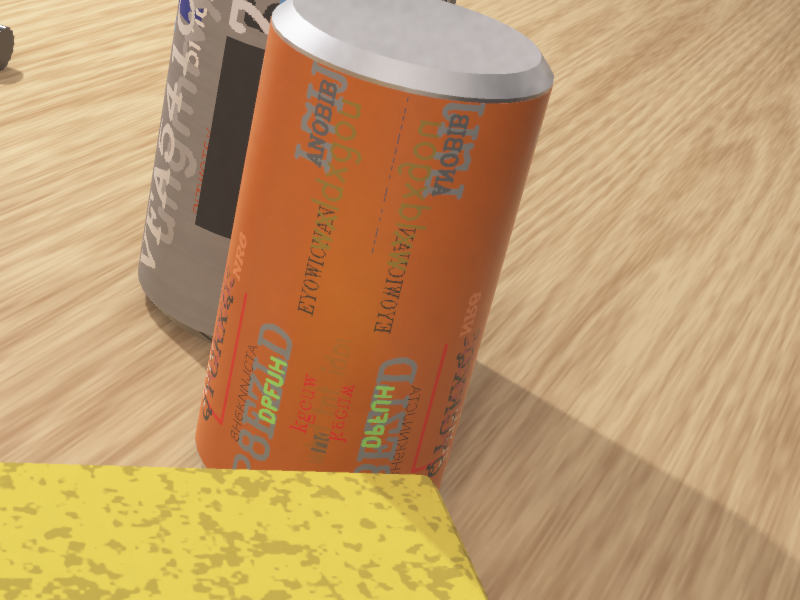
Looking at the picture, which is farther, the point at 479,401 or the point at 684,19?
the point at 684,19

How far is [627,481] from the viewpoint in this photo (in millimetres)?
403

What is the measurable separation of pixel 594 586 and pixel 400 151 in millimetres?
127

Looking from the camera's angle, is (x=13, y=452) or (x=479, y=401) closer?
(x=13, y=452)

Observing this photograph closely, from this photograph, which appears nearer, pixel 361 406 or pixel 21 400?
pixel 361 406

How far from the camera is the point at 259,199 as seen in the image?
1.054 feet

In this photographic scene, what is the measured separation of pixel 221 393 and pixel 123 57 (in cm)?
32.1

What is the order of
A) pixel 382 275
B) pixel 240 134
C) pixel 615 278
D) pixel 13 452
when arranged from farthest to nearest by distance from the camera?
pixel 615 278, pixel 240 134, pixel 13 452, pixel 382 275

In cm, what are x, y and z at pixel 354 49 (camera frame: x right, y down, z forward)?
(-1.0, -5.3, 29.7)

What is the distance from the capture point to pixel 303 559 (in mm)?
273

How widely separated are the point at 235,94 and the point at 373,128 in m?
0.094

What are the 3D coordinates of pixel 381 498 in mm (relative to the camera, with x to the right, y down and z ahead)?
(-4, 42, 297)

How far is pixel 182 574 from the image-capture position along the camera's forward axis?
26.1 centimetres

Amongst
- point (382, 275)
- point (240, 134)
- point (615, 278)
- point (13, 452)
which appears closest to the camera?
point (382, 275)

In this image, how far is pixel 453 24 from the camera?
1.083ft

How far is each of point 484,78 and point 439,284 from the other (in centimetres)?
4.8

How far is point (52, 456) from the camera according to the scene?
1.160 feet

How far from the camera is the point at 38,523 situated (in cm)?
26.5

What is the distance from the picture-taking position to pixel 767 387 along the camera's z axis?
1.561 ft

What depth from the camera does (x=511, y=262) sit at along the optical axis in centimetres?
52.1

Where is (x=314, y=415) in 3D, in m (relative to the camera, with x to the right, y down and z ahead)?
(-0.020, 0.027, 0.330)

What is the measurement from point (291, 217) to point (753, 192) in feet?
1.272

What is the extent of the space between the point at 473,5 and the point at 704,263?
33.4 centimetres
